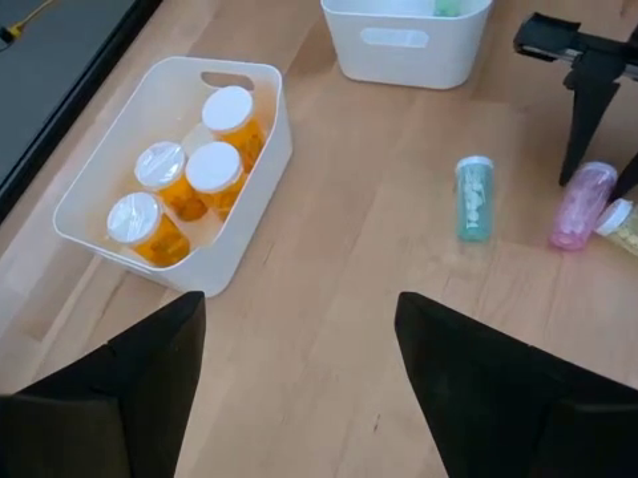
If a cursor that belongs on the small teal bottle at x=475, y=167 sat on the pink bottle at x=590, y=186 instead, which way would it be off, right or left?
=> right
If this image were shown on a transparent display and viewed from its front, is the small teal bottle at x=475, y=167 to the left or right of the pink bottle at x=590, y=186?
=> left
